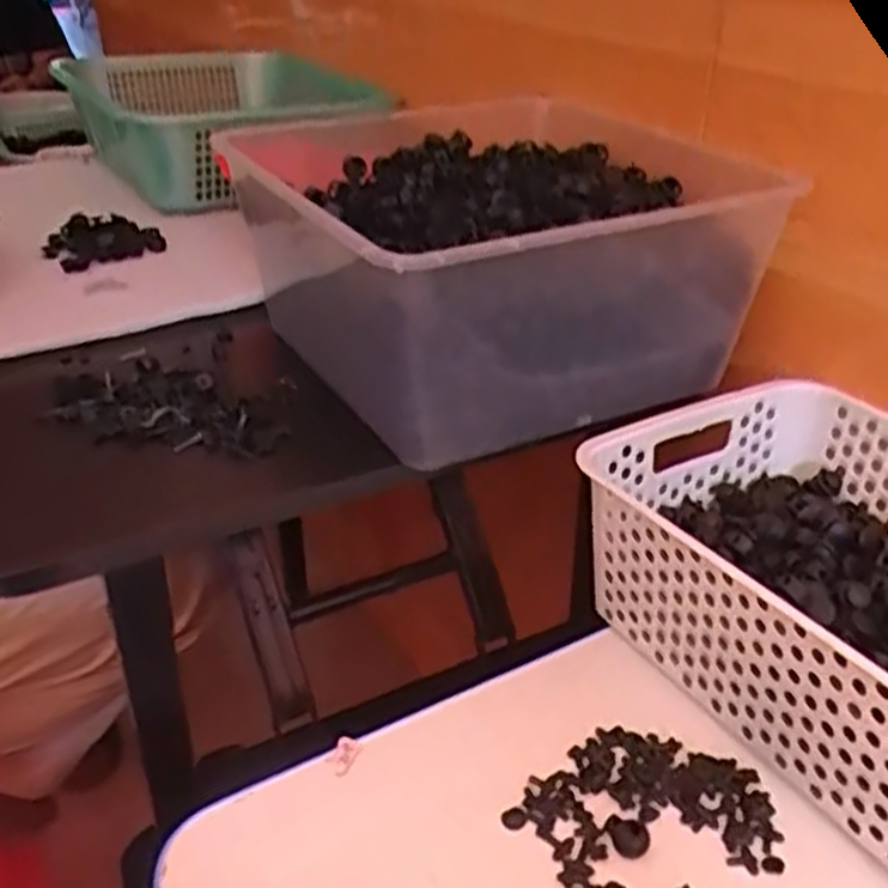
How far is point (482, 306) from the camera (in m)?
0.61
